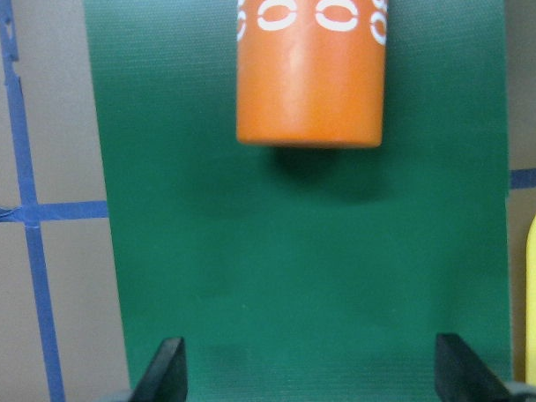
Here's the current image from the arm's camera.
Straight-line range from the fingertips to the orange cylinder near column 312, row 40: 11.1 cm.
